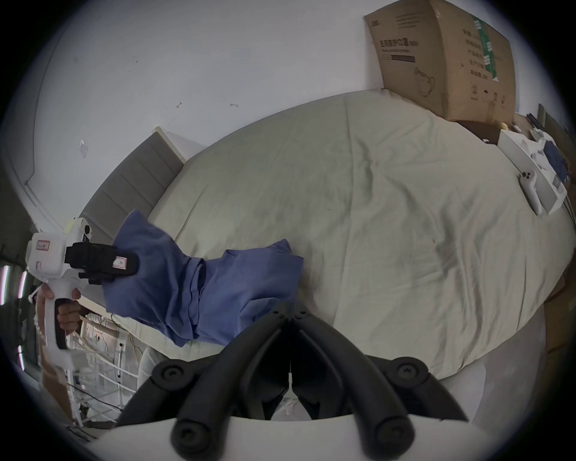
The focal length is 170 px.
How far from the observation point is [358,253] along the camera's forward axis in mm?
228

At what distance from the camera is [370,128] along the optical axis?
1.347 ft

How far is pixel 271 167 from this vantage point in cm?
46.1

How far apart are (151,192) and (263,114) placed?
0.844 metres

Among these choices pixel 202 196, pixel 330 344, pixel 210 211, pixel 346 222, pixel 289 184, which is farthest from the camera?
pixel 202 196

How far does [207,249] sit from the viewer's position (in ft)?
1.178

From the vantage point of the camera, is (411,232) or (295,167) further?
(295,167)

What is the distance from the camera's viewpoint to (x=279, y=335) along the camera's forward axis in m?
0.071

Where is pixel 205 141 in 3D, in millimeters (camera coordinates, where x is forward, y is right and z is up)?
(1031, -594, 643)

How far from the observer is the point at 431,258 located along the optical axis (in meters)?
0.177

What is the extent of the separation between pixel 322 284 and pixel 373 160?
11.25 inches

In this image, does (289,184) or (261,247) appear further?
(289,184)

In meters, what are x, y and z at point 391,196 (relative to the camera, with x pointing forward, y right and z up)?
(0.259, 0.180, 0.060)

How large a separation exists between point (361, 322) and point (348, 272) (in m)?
0.069

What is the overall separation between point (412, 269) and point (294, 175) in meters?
0.315

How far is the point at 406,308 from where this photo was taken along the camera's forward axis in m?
0.160

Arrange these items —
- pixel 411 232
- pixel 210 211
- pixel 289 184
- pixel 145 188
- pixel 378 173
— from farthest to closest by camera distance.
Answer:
pixel 145 188 > pixel 210 211 > pixel 289 184 > pixel 378 173 > pixel 411 232

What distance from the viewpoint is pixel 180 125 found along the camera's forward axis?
0.903m

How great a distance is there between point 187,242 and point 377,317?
17.98 inches

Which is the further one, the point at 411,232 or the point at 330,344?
the point at 411,232

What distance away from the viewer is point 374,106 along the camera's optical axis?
51.5 cm

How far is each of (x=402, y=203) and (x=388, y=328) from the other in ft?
0.650

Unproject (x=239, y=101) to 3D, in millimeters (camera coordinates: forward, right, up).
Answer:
(821, -296, 791)
